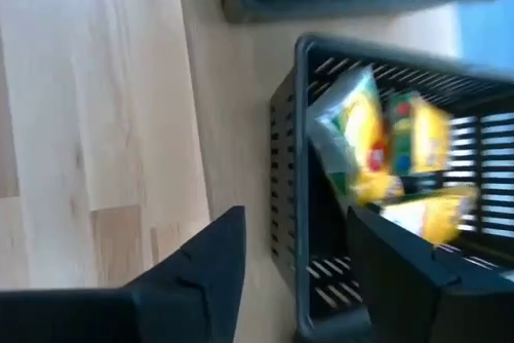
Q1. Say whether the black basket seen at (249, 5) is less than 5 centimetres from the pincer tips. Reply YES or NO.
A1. NO

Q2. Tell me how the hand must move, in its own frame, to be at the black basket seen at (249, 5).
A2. 2.1 centimetres to the left, 6.8 centimetres up, 7.4 centimetres forward

